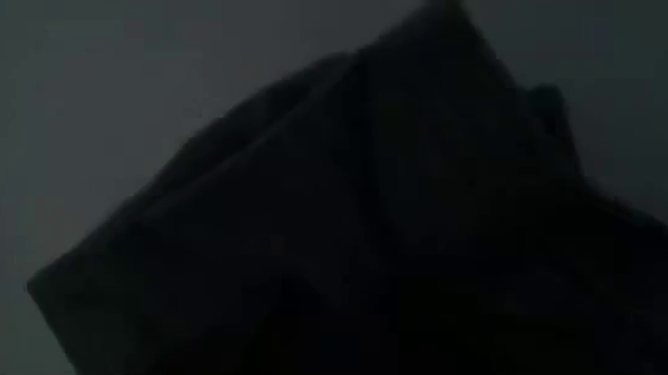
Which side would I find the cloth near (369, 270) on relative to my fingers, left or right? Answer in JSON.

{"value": "right"}

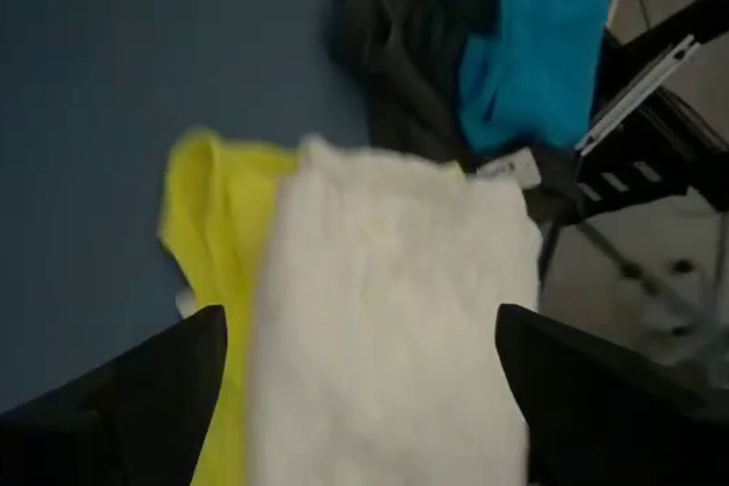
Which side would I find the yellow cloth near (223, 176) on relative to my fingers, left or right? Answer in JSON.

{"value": "left"}

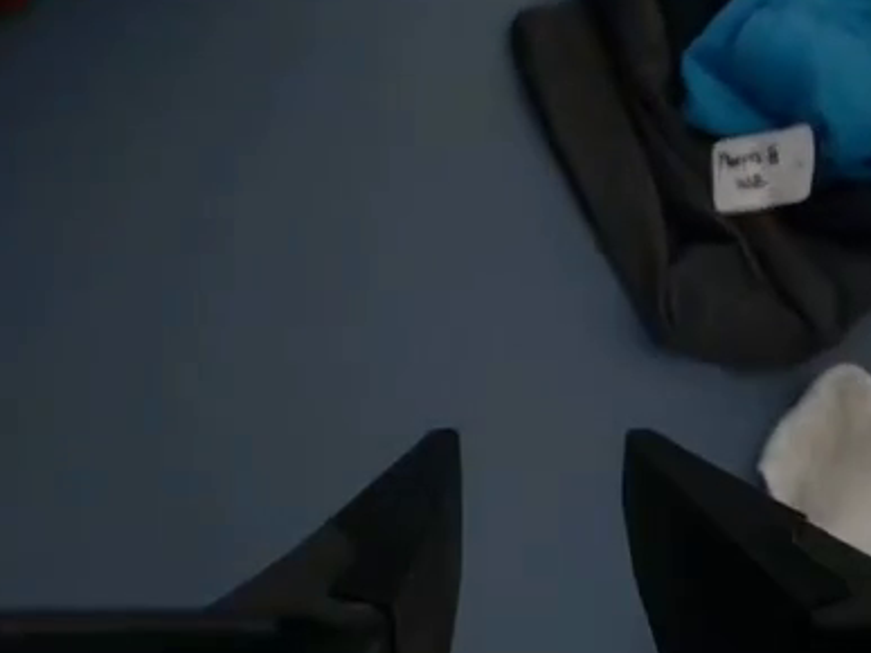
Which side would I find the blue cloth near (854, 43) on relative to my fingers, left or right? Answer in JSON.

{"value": "right"}

